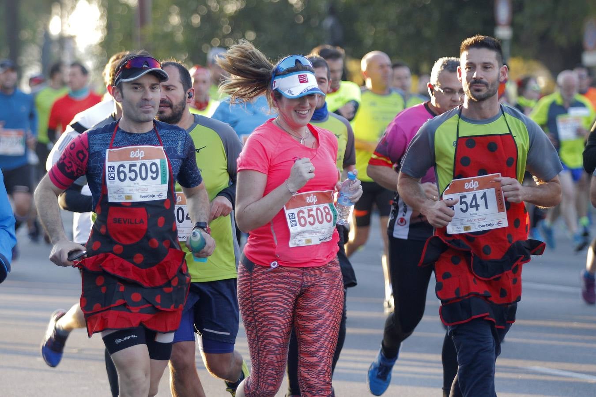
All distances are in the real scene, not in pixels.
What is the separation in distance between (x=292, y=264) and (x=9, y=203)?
1509 millimetres

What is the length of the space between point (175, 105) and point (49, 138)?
658 inches

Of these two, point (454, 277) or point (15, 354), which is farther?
point (15, 354)

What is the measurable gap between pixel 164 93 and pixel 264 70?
679 millimetres

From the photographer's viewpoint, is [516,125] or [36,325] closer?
[516,125]

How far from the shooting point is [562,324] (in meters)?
17.4

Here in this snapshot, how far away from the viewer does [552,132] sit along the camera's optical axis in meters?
28.0

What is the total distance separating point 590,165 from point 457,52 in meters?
47.2

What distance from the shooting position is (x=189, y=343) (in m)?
10.2

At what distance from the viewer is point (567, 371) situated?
45.9 feet

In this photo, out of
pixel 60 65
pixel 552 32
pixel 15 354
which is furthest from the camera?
pixel 552 32

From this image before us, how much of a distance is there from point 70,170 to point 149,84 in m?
0.54

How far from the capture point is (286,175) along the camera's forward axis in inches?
365

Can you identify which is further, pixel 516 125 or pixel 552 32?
pixel 552 32

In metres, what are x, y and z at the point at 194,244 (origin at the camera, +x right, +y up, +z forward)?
(-0.48, -0.21, 9.34)

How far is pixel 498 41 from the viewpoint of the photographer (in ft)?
33.1

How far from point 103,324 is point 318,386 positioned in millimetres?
1006

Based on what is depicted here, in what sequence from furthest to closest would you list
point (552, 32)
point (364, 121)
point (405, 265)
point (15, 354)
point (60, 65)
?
point (552, 32)
point (60, 65)
point (364, 121)
point (15, 354)
point (405, 265)

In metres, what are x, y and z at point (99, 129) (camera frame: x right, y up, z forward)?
(-0.92, 0.32, 9.39)

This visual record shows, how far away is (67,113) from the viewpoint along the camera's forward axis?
26.7 metres

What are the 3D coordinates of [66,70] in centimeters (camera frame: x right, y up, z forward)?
(-370, 205, 3228)

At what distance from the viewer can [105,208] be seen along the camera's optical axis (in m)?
9.19

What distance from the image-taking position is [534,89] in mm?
34312
